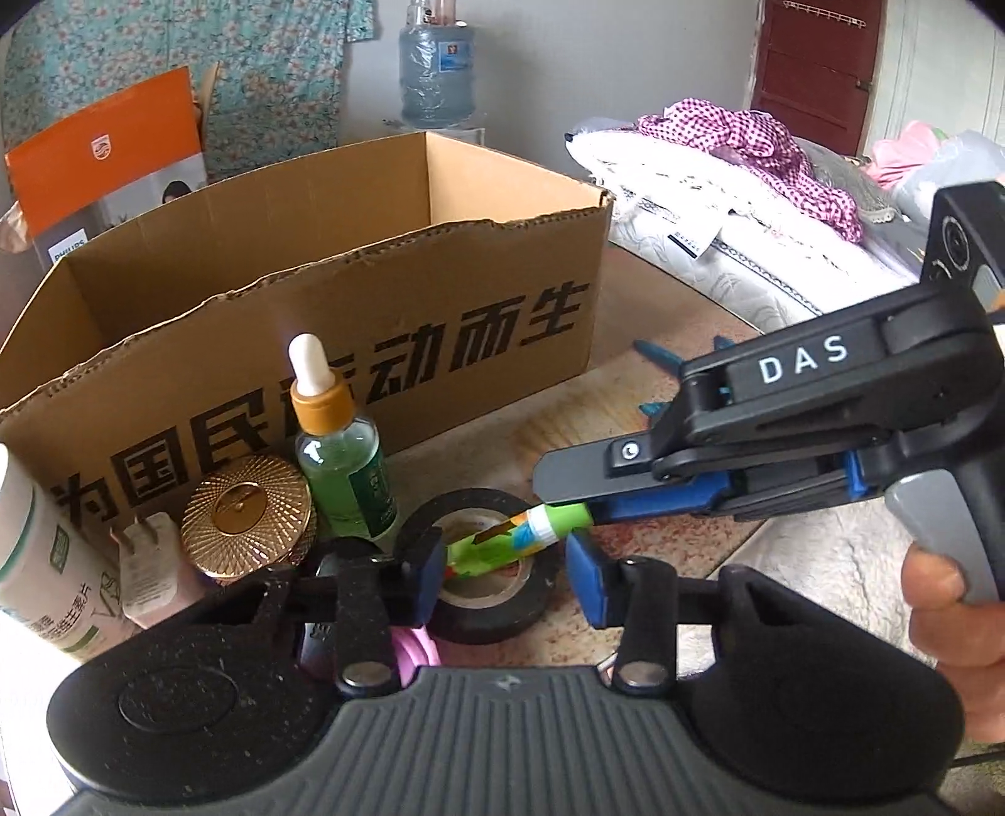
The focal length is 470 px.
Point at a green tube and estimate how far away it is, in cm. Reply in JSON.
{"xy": [532, 531], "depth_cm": 16.9}
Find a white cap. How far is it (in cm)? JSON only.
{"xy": [308, 358], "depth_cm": 14.2}
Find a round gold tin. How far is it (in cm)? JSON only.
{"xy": [249, 516], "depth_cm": 15.9}
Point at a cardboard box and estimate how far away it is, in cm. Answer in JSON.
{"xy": [441, 265], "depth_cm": 17.9}
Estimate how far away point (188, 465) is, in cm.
16.7
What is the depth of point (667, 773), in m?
0.041
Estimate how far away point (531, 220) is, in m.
0.188
